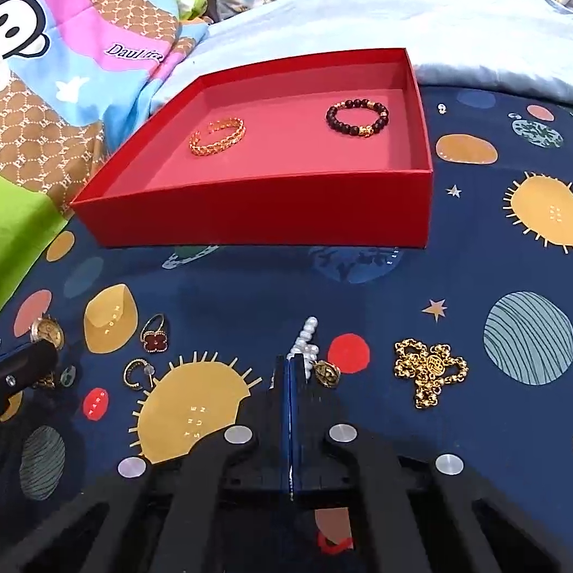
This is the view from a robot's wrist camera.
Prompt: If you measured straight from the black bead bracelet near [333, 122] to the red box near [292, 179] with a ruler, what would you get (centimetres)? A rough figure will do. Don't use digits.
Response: fifteen centimetres

